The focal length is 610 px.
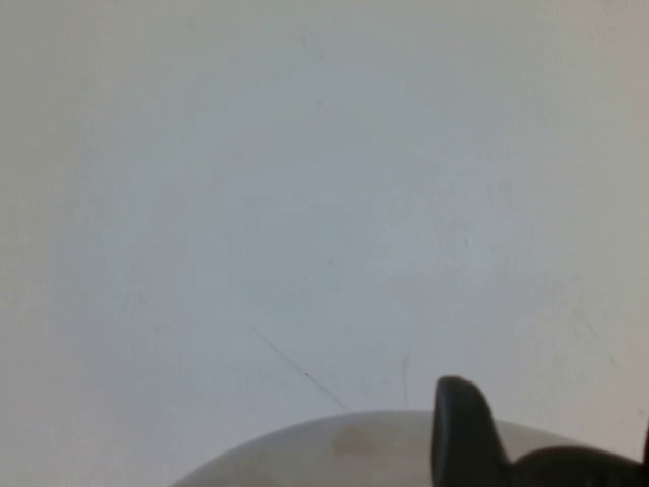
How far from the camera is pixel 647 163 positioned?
1.180 feet

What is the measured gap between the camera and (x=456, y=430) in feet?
0.307

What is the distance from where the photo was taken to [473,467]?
0.276 ft

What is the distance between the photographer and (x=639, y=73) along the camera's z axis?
35.8 centimetres

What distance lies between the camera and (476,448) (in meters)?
0.088
